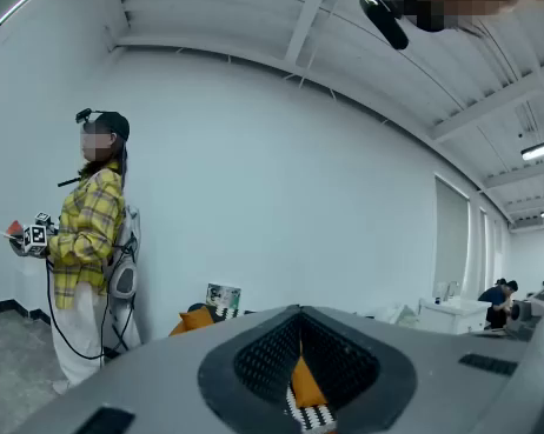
[request] Estimate depth: the spot at x=430, y=97.
A) 1 ft
B) 4 ft
C) 2 ft
[reply] B) 4 ft
[request] How far into the scene is the spot at x=181, y=205, counting from the camera?
A) 8 ft
B) 4 ft
C) 6 ft
D) 3 ft
[reply] B) 4 ft
[request] how about the spot at x=342, y=161, is it farther than 2.4 ft from the camera
A) Yes
B) No
[reply] A) Yes
[request] Is the spot at x=253, y=162 nearer to the point the photo was taken from than the spot at x=448, y=267?
A) No
B) Yes
[reply] B) Yes
[request] What is the Euclidean distance between the spot at x=430, y=97 and the spot at x=451, y=107?
[reply] 1 ft
